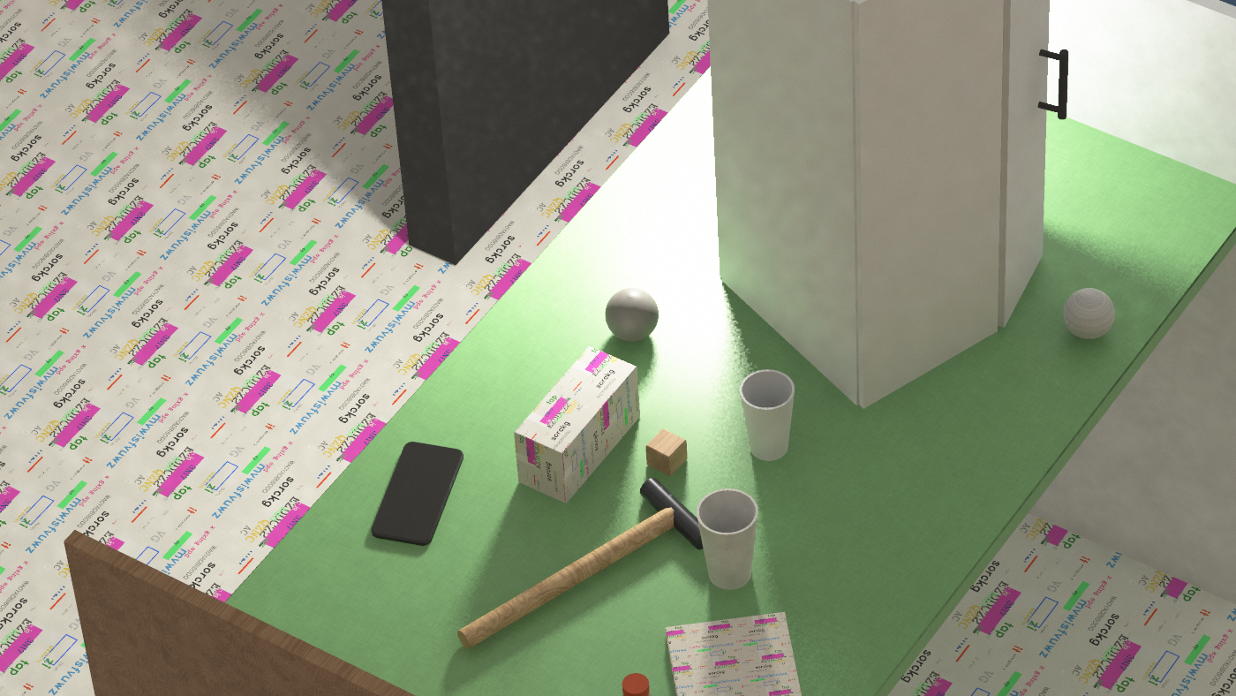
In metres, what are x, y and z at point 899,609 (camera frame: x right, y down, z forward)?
(0.329, 0.307, 5.398)

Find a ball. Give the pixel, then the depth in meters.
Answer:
[1089, 313], 5.640 meters

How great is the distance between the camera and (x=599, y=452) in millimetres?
5563

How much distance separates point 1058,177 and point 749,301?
17.81 inches

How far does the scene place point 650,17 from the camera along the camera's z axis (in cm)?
719.5

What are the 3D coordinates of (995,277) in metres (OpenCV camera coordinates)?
(0.461, -0.086, 5.629)

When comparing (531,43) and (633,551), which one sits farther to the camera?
(531,43)

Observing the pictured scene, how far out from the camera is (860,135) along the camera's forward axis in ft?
17.353

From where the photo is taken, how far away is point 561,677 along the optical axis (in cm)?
535.0

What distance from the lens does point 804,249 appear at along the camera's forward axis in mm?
5543

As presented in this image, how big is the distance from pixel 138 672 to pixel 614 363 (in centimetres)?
74.0

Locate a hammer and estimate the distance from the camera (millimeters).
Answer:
(591, 563), 5439 millimeters

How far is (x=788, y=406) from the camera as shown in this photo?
5505 mm

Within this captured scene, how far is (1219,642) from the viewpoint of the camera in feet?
20.898

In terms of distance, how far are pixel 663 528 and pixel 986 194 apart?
1.825 ft

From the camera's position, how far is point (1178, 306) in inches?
225.35

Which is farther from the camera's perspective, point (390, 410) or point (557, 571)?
point (390, 410)

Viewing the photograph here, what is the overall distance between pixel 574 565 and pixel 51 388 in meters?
1.596
